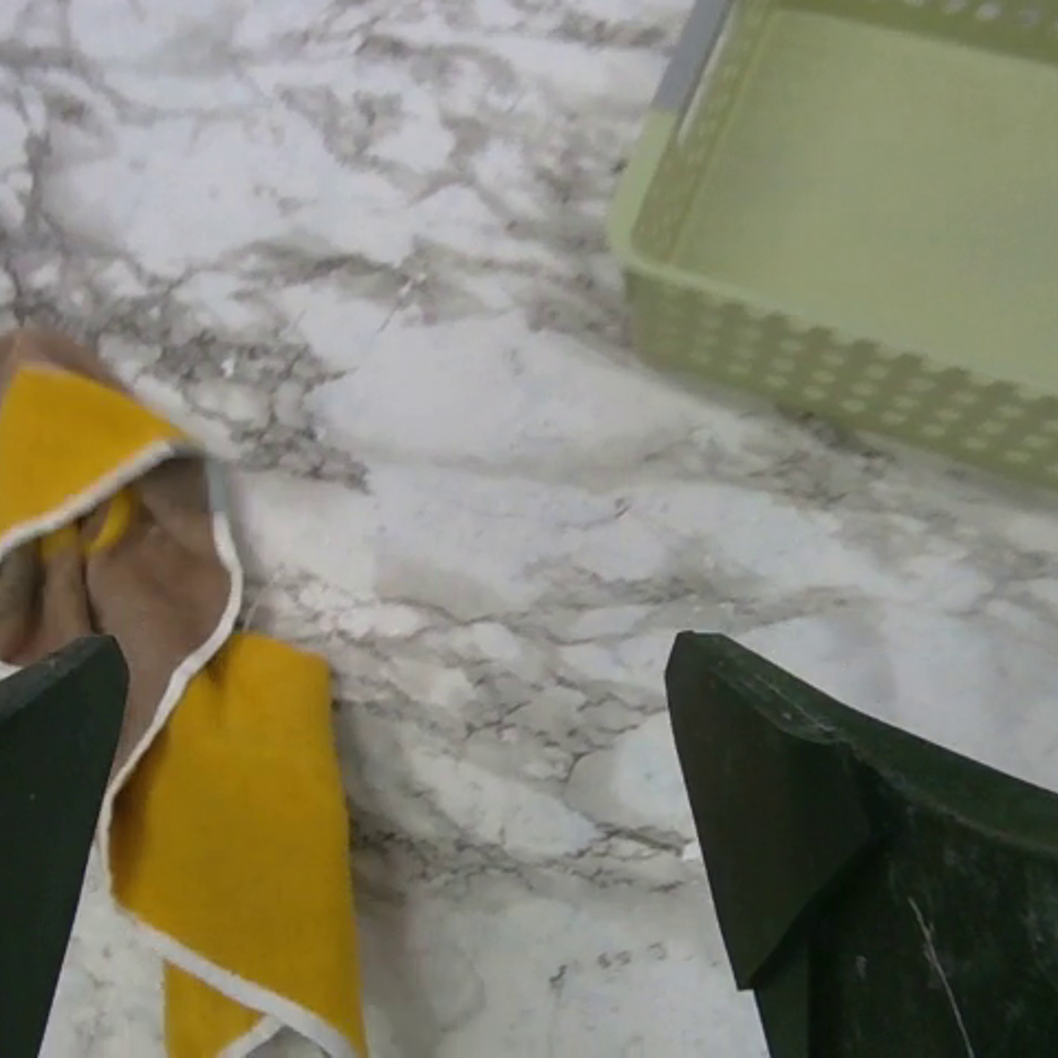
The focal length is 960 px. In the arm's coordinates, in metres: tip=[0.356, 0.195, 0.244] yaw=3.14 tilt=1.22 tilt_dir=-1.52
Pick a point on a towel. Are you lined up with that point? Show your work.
Towel: pixel (16, 516)
Where the gripper would land if lowered straight down: (509, 781)
Offset right in the image ~ -0.198 m
Offset up in the image ~ 0.108 m
Image right, in the arm's axes = (cos(yaw), sin(yaw)) = (cos(3.14), sin(3.14)) = (-1.000, 0.002)
Image up, in the arm's axes = (-sin(yaw), cos(yaw)) = (-0.002, -1.000)
Move = offset right * image right + offset up * image up = -0.198 * (-1.000, 0.002) + 0.108 * (-0.002, -1.000) = (0.198, -0.108) m
New position = tip + move = (0.356, 0.195) + (0.198, -0.108) = (0.554, 0.087) m
Length of the move = sqrt(0.198**2 + (-0.108)**2) = 0.226 m
Lined up (within 0.02 m)? 0.226 >= 0.02, so no
